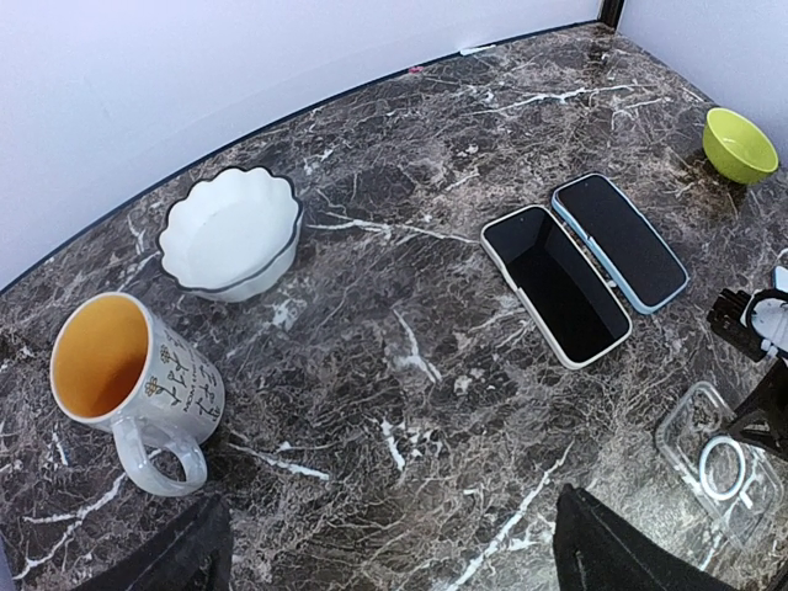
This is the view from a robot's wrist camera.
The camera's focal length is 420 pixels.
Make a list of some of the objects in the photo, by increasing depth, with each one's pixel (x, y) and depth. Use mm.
white mug: [116, 368], 268 mm
black smartphone: [570, 303], 327 mm
black smartphone: [627, 245], 351 mm
white fluted bowl: [235, 233], 389 mm

